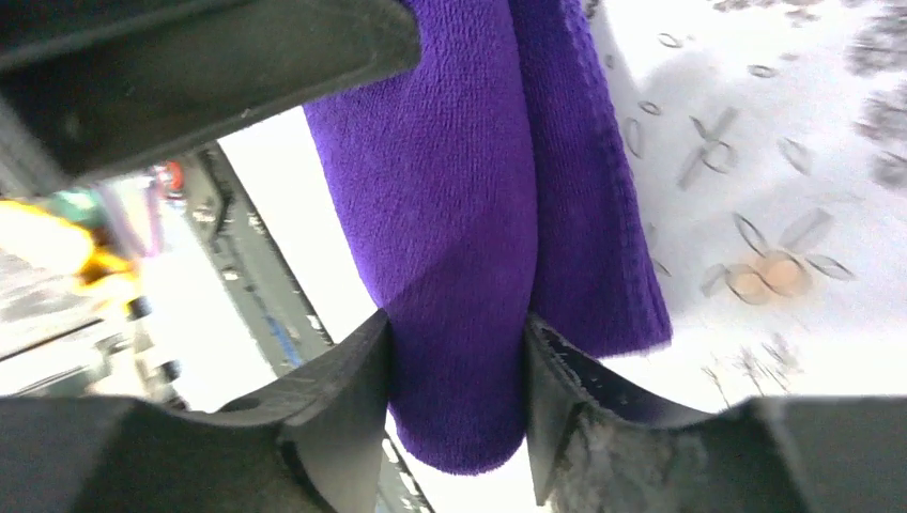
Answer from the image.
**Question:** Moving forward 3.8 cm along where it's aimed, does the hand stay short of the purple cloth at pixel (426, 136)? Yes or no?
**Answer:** no

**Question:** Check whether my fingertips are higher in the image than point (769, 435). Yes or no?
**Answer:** Yes.

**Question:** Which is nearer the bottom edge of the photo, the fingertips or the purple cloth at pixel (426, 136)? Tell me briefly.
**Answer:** The fingertips are nearer the bottom of the photo than the purple cloth at pixel (426, 136).

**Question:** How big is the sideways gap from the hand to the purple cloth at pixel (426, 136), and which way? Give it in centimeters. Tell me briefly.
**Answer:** About 0.7 cm left.

